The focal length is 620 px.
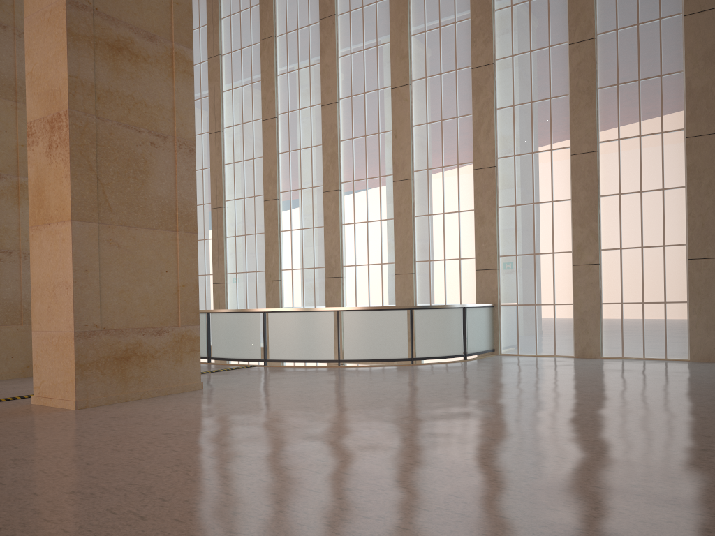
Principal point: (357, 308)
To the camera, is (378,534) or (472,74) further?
(472,74)

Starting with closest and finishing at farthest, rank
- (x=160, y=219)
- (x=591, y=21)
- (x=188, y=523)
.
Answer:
(x=188, y=523)
(x=160, y=219)
(x=591, y=21)

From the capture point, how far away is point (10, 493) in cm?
630

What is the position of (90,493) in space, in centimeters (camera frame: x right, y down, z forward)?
(-270, 187, 624)

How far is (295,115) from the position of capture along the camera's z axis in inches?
1029

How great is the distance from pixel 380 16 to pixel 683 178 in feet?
41.7

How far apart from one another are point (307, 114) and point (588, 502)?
74.7 feet

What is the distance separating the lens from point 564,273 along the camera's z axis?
19942 mm

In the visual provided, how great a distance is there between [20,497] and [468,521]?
173 inches

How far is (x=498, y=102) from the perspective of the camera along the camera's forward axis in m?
21.1

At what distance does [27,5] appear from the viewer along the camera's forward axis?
12167 mm

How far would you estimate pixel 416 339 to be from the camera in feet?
60.6

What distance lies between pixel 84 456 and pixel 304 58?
2179 cm

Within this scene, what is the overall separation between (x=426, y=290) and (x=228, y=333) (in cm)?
748

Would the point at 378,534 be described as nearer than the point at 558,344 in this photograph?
Yes

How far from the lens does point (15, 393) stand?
1398 centimetres

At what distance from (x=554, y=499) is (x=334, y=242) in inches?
781

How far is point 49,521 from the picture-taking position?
544 cm

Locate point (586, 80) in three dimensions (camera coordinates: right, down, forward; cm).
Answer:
(715, -713, 1932)

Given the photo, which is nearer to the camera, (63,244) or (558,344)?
(63,244)

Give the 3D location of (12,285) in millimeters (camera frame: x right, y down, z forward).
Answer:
(-9501, -626, 17036)

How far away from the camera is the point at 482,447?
25.8 feet

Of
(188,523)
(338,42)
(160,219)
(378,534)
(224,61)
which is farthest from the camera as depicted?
(224,61)
